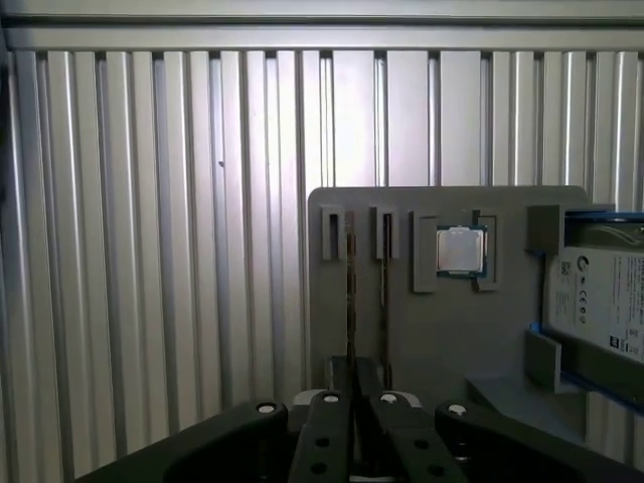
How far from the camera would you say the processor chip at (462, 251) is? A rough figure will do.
About 28 cm
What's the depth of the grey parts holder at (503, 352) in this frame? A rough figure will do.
About 29 cm
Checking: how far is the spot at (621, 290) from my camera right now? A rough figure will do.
About 22 cm
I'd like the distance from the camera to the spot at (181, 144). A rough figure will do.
About 28 cm
